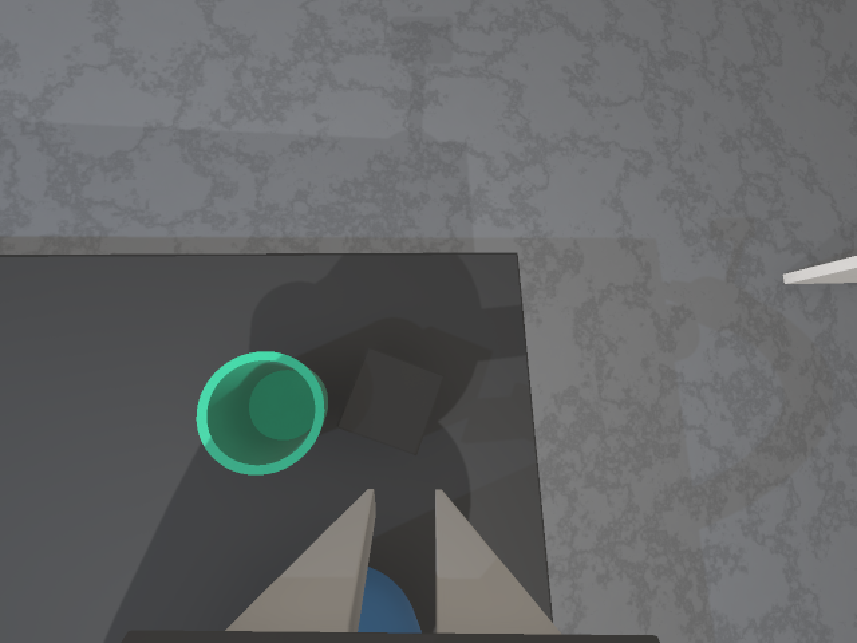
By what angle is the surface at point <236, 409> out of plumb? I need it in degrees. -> 2
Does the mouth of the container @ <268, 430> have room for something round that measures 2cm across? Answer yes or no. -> yes
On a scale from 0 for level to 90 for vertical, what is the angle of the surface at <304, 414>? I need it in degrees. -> 0
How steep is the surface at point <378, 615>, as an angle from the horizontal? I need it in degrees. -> 88
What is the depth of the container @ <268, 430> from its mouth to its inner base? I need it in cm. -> 6
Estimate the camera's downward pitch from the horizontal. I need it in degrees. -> 77
